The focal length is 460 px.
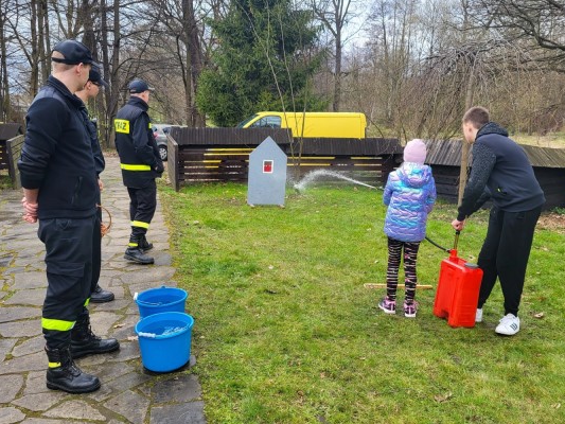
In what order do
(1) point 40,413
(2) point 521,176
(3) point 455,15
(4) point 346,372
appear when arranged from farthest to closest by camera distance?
(3) point 455,15, (2) point 521,176, (4) point 346,372, (1) point 40,413

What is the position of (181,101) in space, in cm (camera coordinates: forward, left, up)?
(3518, 775, 852)

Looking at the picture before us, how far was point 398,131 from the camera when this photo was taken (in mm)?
10964

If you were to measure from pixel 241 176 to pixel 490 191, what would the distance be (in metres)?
8.66

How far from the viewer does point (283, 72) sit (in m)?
15.9

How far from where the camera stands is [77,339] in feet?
10.0

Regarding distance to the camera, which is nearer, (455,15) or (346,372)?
(346,372)

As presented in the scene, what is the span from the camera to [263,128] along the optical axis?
1188 cm

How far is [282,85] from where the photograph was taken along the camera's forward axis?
16.5 m

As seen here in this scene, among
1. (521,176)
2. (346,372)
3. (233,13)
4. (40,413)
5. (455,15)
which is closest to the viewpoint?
(40,413)

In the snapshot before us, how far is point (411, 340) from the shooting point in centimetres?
352

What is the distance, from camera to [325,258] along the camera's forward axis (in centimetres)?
568

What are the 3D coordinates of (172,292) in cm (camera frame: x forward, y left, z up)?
(343, 83, -60)

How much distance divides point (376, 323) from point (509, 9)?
9.30 m

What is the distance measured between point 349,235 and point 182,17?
18775 millimetres

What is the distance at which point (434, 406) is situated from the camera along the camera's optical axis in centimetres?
268

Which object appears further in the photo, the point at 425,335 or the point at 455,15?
the point at 455,15

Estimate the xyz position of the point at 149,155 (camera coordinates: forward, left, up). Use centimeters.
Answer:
(493, 143, 61)

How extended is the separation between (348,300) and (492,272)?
4.18 ft

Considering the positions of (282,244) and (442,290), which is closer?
(442,290)

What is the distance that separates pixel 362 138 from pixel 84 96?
10450 millimetres

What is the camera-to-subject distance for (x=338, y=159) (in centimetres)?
1231

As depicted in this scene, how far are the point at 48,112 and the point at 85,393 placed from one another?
5.24 feet
